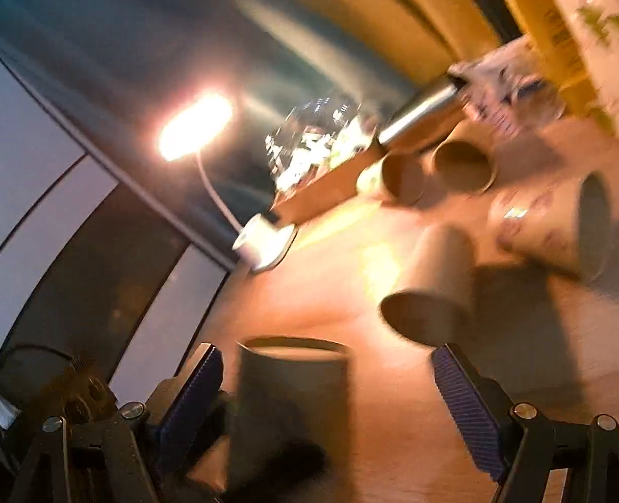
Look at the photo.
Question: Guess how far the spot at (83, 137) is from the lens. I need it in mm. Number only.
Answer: 618

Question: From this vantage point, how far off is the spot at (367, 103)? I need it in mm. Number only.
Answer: 488

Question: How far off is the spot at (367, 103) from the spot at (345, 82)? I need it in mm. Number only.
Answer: 54

